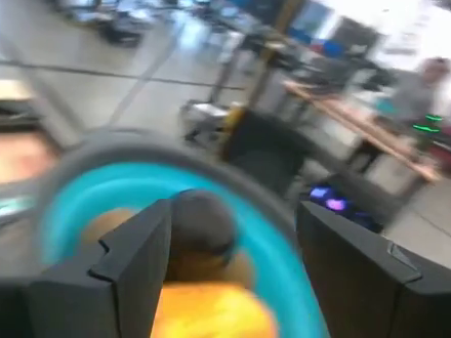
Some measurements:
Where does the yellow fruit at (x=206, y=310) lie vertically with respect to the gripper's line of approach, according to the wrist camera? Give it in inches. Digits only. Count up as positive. -3.7
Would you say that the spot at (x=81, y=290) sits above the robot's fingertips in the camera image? no
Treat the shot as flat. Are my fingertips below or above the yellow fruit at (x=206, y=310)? above
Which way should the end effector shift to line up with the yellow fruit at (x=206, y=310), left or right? left
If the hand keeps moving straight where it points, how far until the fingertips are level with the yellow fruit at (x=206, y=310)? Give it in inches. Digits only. 2.0
